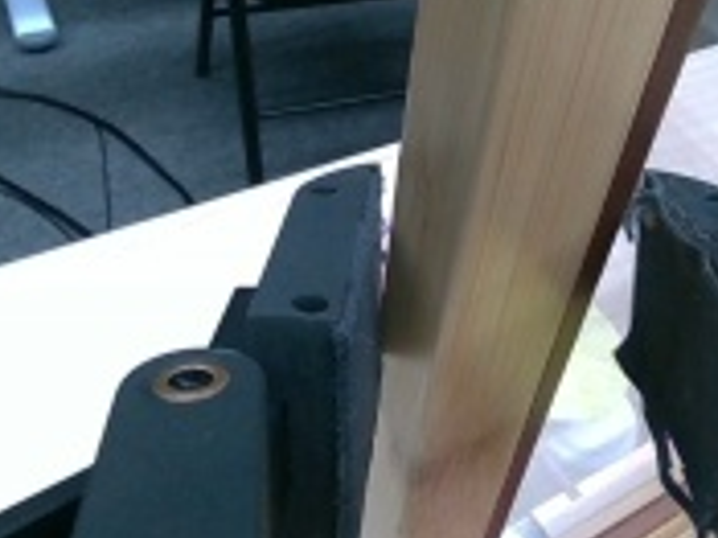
What depth would a depth sensor at the camera report for the spot at pixel (x=264, y=137)? (Unit: m) Leave out the unit. -> 1.5
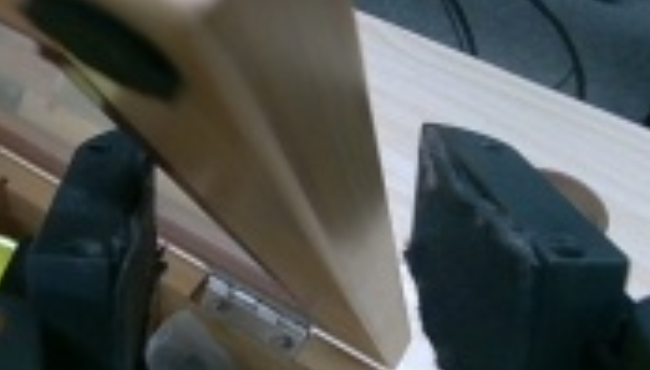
What depth would a depth sensor at the camera report for the spot at pixel (x=468, y=278)? (Unit: m) Leave out the unit. -> 0.1
